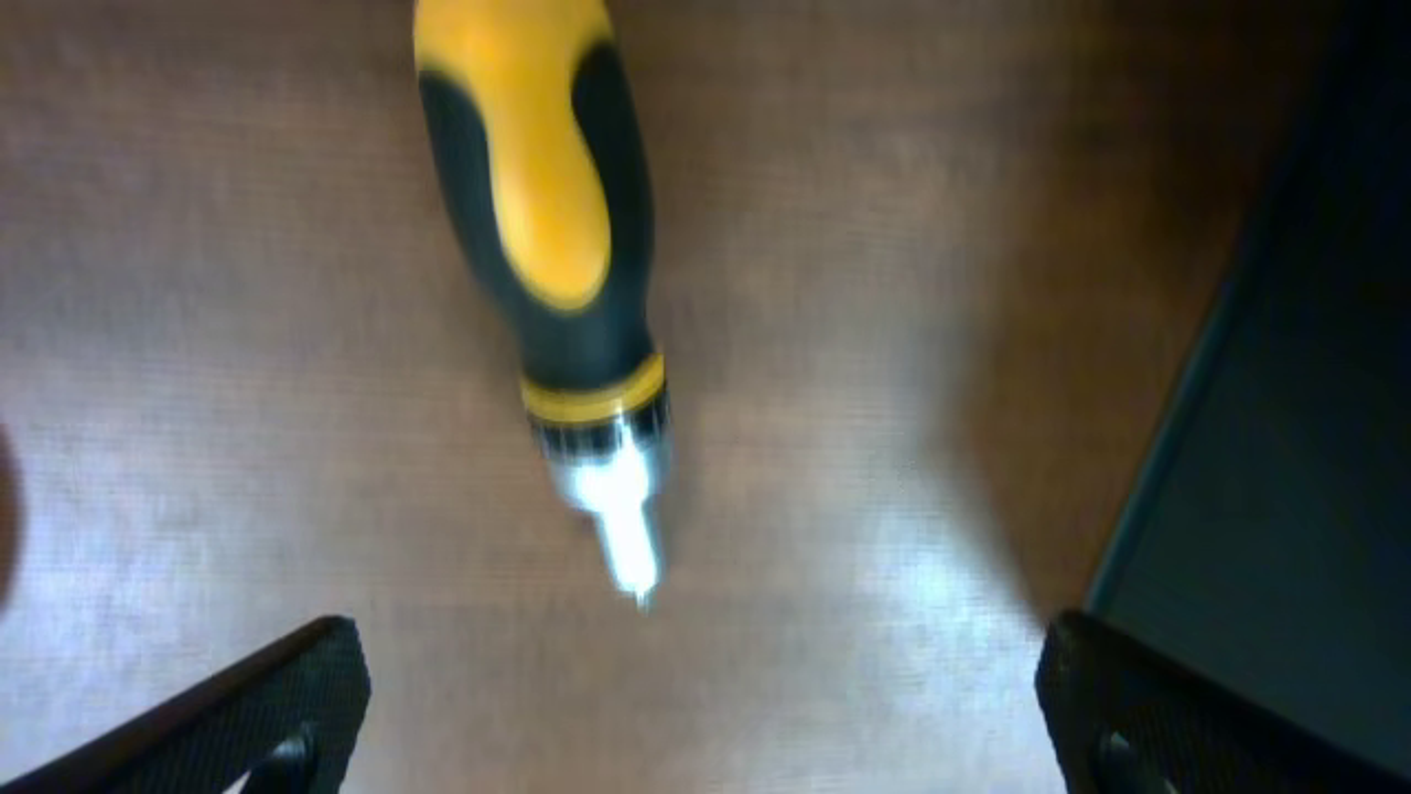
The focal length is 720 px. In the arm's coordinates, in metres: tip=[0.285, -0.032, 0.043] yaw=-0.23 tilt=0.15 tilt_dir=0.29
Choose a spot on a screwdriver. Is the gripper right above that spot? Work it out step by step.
Screwdriver: pixel (552, 210)
Going straight down, the gripper lands at: (668, 464)
Offset right in the image: about -0.017 m
Offset up in the image: about 0.055 m
Image right, in the arm's axes = (cos(yaw), sin(yaw)) = (cos(-0.23), sin(-0.23)) = (0.974, -0.228)
Image up, in the arm's axes = (-sin(yaw), cos(yaw)) = (0.228, 0.974)
Move = offset right * image right + offset up * image up = -0.017 * (0.974, -0.228) + 0.055 * (0.228, 0.974) = (-0.004, 0.057) m
New position = tip + move = (0.285, -0.032) + (-0.004, 0.057) = (0.281, 0.025) m
Length of the move = sqrt((-0.004)^2 + 0.057^2) = 0.057 m
Lined up (within 0.02 m)? 0.057 >= 0.02, so no
